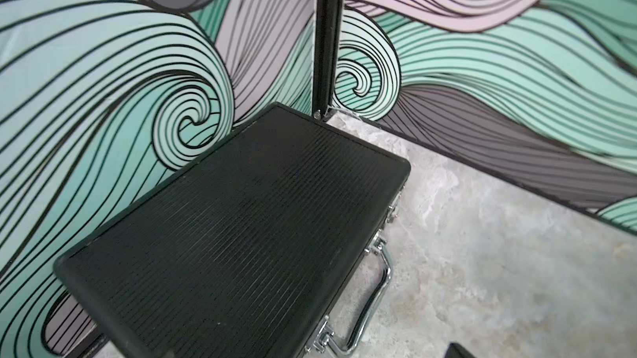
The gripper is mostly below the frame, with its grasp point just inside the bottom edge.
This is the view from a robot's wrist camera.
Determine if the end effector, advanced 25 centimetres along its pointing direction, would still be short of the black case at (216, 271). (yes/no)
no

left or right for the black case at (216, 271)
left

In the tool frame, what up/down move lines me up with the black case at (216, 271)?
down 5.9 centimetres

